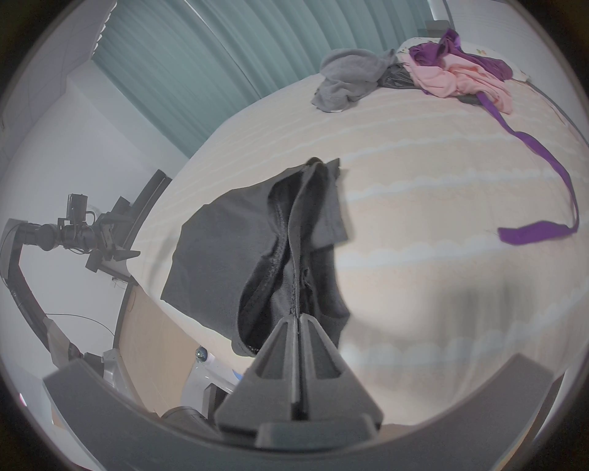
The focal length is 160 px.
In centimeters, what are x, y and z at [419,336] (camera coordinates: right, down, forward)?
(8.5, 6.8, 8.0)

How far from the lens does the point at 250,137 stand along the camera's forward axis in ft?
1.482

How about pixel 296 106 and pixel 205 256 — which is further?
pixel 296 106

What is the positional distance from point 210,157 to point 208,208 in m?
0.494

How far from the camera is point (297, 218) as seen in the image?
0.140 m

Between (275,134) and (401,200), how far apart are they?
0.358 metres

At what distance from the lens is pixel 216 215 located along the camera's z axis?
227mm

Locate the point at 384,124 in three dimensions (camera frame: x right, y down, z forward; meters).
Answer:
(0.145, -0.179, 0.203)

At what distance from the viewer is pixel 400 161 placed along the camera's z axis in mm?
157

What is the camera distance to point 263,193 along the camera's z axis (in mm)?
185

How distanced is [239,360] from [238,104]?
2.009 metres

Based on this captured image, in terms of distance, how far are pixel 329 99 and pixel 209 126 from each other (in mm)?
2070

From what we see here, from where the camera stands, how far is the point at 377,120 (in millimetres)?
216

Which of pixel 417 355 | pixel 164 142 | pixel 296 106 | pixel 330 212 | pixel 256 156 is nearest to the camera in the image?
pixel 417 355

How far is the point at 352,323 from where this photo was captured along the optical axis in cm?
10.6

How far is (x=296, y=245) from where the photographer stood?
0.423 ft

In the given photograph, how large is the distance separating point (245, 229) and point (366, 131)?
0.235 metres

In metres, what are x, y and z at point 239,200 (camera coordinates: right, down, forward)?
(-0.075, -0.049, 0.209)

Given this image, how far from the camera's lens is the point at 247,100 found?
1.289 m

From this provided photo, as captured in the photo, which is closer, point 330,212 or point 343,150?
point 330,212

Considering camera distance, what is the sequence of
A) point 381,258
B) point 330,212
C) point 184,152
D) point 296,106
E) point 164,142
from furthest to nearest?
point 184,152
point 164,142
point 296,106
point 330,212
point 381,258

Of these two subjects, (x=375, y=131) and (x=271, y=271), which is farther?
(x=375, y=131)

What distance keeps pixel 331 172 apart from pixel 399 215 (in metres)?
0.086
